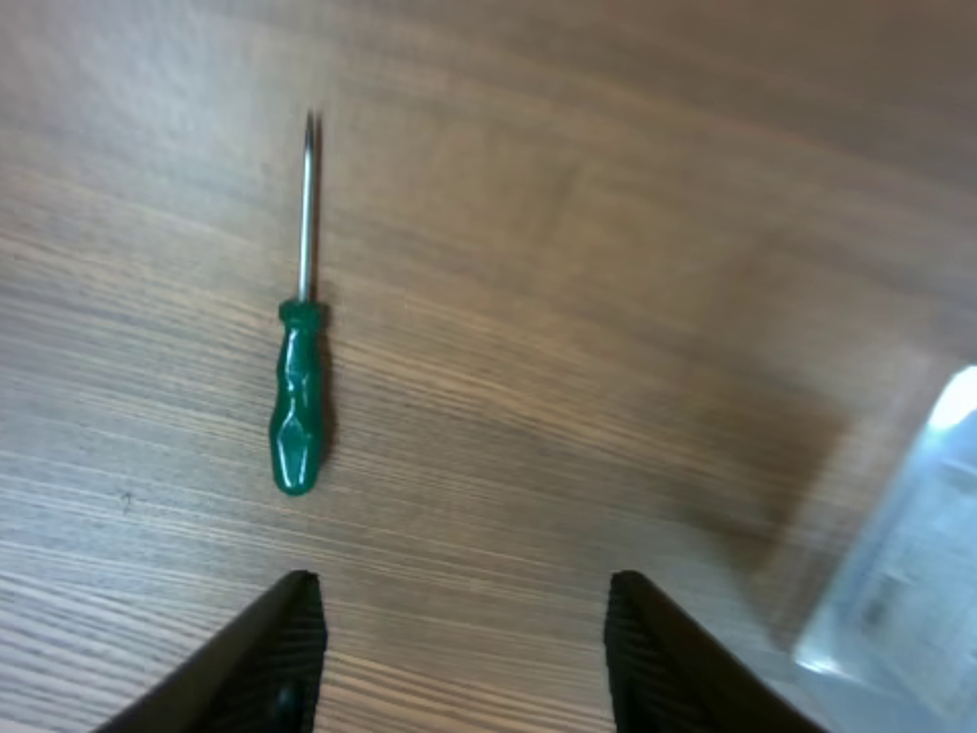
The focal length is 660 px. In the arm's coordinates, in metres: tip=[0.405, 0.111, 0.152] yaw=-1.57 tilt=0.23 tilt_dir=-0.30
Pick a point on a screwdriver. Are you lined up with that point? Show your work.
Screwdriver: at (296, 430)
Going straight down, the gripper lands at: (438, 357)
Offset right in the picture ≈ -0.052 m
Offset up in the picture ≈ -0.023 m
Picture right, in the arm's axes = (cos(yaw), sin(yaw)) = (cos(-1.57), sin(-1.57)) = (0.001, -1.000)
Picture up, in the arm's axes = (-sin(yaw), cos(yaw)) = (1.000, 0.001)
Move = offset right × picture right + offset up × picture up = -0.052 × (0.001, -1.000) + (-0.023) × (1.000, 0.001) = (-0.023, 0.052) m
Target = tip + move = (0.405, 0.111) + (-0.023, 0.052) = (0.382, 0.163) m
Distance to move = √((-0.023)² + 0.052²) = 0.057 m
Lined up (within 0.02 m)? 0.057 ≥ 0.02, so no
